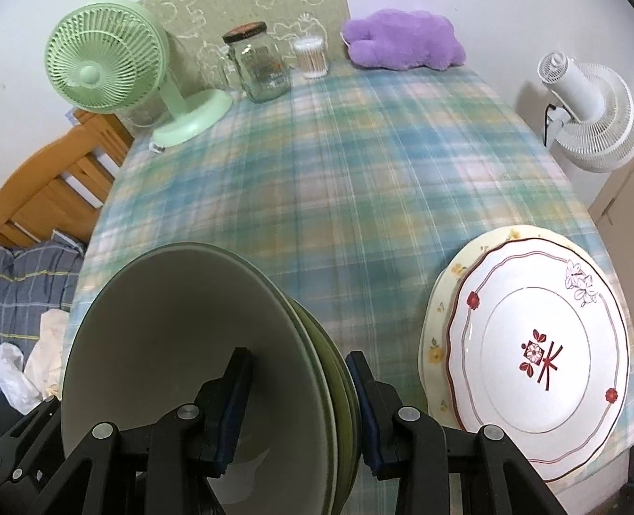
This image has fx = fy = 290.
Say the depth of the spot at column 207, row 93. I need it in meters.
About 0.481 meters.
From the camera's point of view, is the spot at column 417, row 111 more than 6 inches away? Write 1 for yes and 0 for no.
1
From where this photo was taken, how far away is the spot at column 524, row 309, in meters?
About 0.180 meters.
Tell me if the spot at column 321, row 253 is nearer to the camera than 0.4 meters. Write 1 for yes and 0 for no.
1
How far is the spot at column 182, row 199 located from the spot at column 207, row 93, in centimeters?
About 28.3 centimeters.
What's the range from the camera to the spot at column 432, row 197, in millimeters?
About 280 millimeters.
